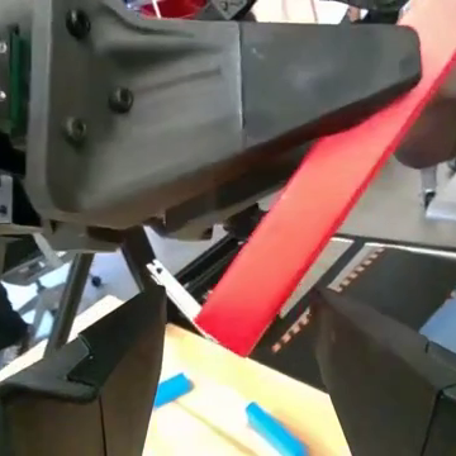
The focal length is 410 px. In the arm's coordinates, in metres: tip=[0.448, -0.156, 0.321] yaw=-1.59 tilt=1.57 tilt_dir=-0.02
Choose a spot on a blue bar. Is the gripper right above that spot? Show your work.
Blue bar: at (269, 428)
Spot straight below the gripper: (239, 303)
Offset right in the image ~ -0.046 m, ignoring height (the point only appears right of the landing spot because of the viewpoint)
Offset up in the image ~ 0.215 m, ignoring height (the point only appears below the landing spot because of the viewpoint)
Image right, in the arm's axes = (cos(yaw), sin(yaw)) = (cos(-1.59), sin(-1.59)) = (-0.019, -1.000)
Image up, in the arm's axes = (-sin(yaw), cos(yaw)) = (1.000, -0.019)
Move = offset right * image right + offset up * image up = -0.046 * (-0.019, -1.000) + 0.215 * (1.000, -0.019) = (0.216, 0.042) m
Goal = tip + move = (0.448, -0.156) + (0.216, 0.042) = (0.664, -0.114) m
Length of the move = sqrt(0.216**2 + 0.042**2) = 0.220 m
Lined up (within 0.02 m)? 0.220 >= 0.02, so no
